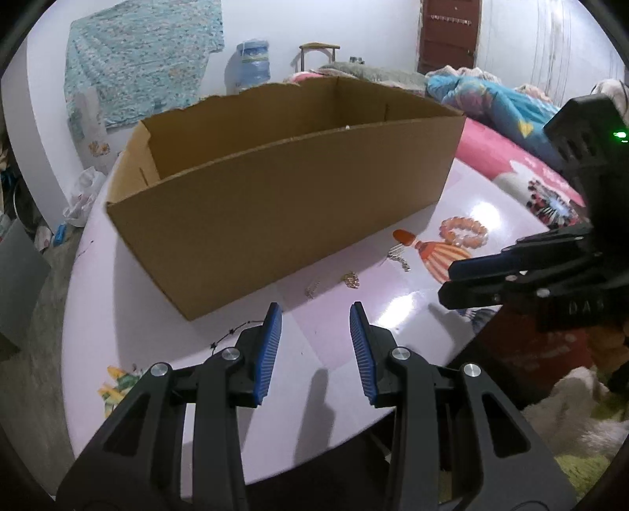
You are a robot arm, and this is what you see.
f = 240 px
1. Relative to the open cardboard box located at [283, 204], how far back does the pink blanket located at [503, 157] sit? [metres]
0.17 m.
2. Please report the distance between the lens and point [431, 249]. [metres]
0.21 m.
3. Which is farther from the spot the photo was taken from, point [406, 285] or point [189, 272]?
Point [406, 285].
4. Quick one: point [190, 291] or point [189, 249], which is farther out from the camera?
Point [190, 291].
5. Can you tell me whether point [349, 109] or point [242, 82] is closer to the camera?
Point [349, 109].
